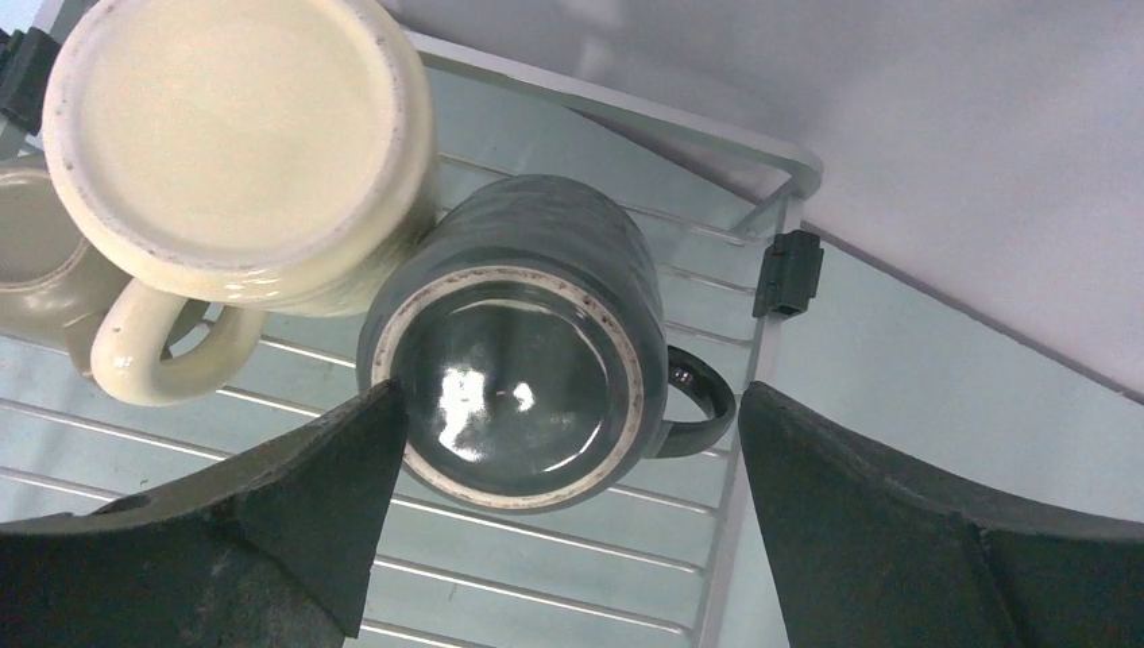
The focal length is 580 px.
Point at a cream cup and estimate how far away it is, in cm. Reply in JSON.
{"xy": [236, 149], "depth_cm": 15.7}
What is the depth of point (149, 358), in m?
0.167
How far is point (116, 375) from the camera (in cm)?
16.5
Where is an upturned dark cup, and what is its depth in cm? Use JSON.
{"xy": [520, 365], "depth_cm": 13.9}
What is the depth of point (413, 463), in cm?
14.6
